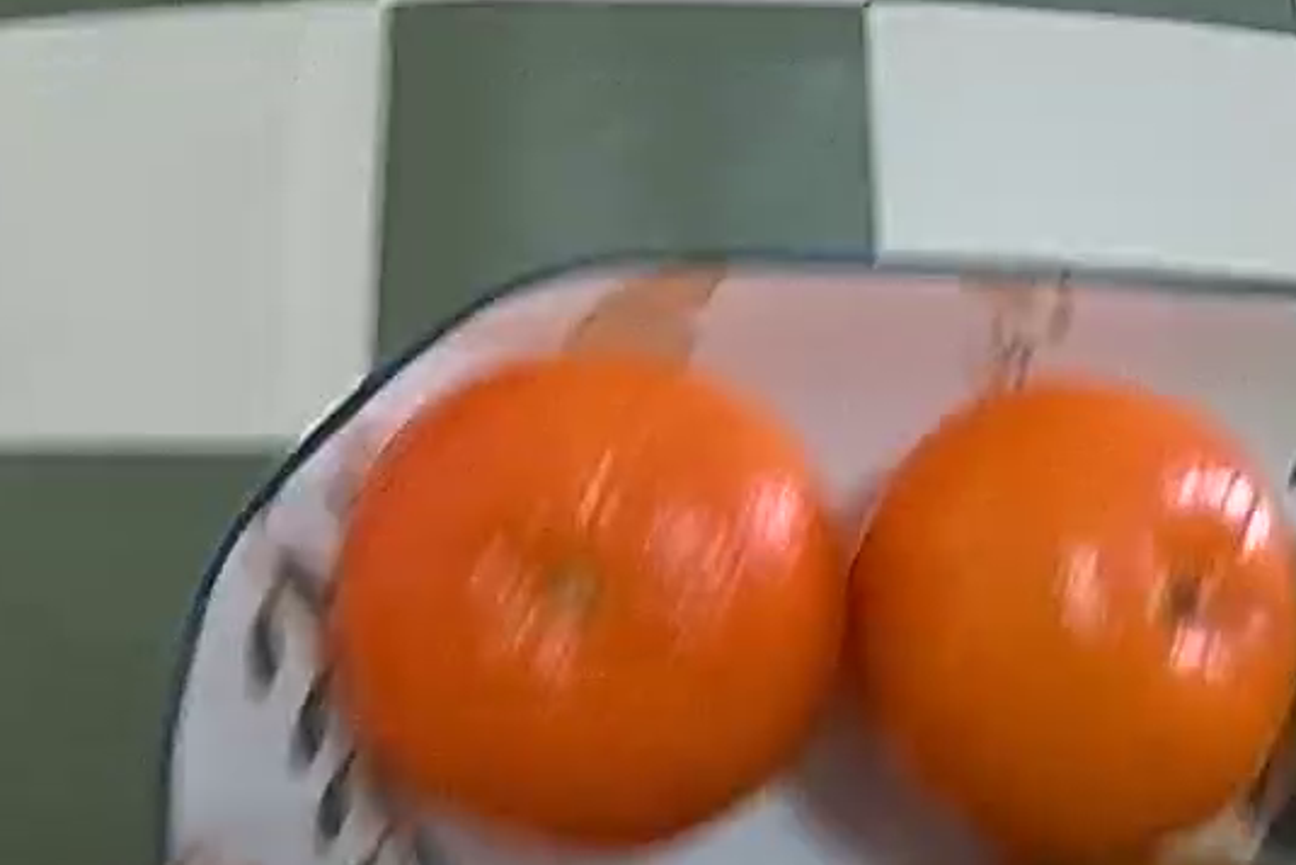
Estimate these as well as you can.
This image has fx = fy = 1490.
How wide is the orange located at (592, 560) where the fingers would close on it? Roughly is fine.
The orange located at (592, 560) has a width of 6 cm.
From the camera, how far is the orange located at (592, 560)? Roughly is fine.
The z-distance from the camera to the orange located at (592, 560) is 17 cm.
